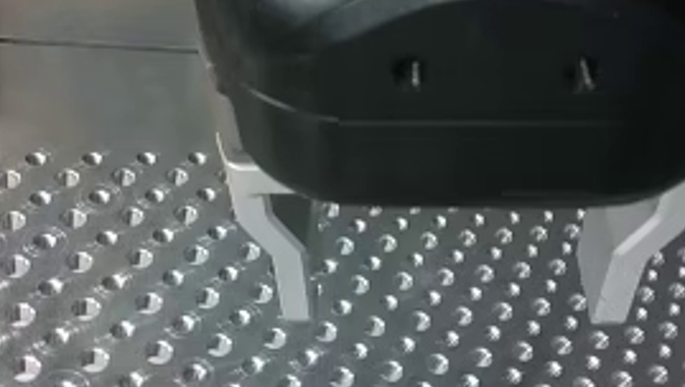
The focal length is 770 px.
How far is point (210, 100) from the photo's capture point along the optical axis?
356mm

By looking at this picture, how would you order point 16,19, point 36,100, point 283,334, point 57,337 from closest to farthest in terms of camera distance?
point 57,337
point 283,334
point 36,100
point 16,19

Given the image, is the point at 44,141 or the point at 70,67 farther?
the point at 70,67

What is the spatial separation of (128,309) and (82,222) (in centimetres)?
4.2

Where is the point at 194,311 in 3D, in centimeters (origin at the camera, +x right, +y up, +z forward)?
(-5.2, -4.2, 27.7)

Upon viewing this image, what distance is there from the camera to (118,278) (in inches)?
11.00

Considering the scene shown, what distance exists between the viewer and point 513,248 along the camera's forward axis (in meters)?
0.34

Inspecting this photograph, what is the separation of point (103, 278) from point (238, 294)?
4.7cm

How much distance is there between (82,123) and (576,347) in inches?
8.75

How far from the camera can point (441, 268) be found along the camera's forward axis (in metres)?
0.32

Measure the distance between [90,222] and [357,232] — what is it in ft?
0.34

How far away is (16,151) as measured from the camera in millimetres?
306

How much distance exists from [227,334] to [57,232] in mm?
71

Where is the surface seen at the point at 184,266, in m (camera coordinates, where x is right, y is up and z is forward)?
(-0.058, -0.027, 0.290)

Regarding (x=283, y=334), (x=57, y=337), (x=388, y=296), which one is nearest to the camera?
(x=57, y=337)

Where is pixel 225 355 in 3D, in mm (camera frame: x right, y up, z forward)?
(-41, -56, 268)

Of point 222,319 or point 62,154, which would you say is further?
point 62,154

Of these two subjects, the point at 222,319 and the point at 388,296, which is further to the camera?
the point at 388,296

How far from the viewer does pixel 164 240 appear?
0.979 feet

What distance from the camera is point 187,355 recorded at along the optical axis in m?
0.26

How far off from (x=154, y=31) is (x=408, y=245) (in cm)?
15.9

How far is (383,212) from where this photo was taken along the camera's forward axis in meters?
0.34

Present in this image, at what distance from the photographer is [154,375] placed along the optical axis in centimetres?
25.6
